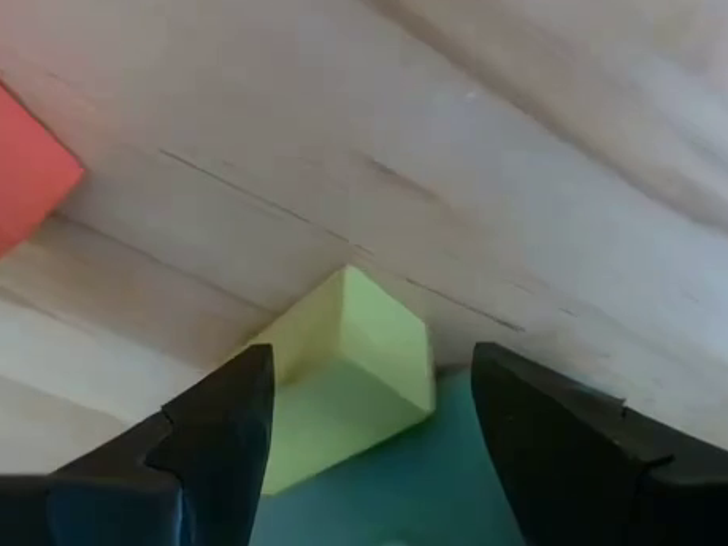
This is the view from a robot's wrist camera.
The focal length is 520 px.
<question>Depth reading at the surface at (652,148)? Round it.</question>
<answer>11 cm</answer>
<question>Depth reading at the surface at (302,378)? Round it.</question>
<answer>11 cm</answer>
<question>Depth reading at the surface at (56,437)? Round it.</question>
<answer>19 cm</answer>
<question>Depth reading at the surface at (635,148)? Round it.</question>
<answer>11 cm</answer>
